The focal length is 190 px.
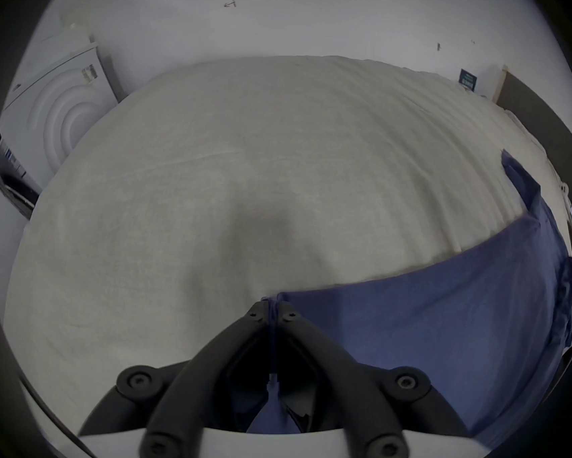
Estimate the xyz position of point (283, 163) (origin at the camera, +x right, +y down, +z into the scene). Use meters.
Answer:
(-0.002, -0.065, 0.185)

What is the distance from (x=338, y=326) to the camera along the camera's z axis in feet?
0.40

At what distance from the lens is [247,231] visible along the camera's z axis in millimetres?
149

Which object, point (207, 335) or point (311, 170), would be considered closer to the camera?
point (207, 335)

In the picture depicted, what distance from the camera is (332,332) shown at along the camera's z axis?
0.12 m

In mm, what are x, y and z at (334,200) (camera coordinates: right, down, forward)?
(43, -25, 163)

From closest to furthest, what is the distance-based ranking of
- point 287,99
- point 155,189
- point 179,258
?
point 179,258, point 155,189, point 287,99

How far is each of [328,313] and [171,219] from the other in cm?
15.4

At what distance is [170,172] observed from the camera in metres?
0.18

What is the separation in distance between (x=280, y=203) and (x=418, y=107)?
1.290ft

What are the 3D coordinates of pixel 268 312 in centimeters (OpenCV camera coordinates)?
(-0.9, 4.5, 9.6)

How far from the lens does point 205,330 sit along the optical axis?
11.3cm

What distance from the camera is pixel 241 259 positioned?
0.14 meters

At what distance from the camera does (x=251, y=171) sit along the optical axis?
0.18 metres

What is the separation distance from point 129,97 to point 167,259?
2.368 feet

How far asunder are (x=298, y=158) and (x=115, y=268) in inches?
8.50

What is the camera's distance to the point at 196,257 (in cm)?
13.8

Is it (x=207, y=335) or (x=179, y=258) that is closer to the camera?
(x=207, y=335)

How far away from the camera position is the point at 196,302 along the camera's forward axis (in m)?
0.12

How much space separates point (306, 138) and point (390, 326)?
20.8cm

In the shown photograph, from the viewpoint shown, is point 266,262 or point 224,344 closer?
point 224,344

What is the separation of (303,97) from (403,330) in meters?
0.34

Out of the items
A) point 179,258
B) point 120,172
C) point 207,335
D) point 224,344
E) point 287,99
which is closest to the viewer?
point 224,344
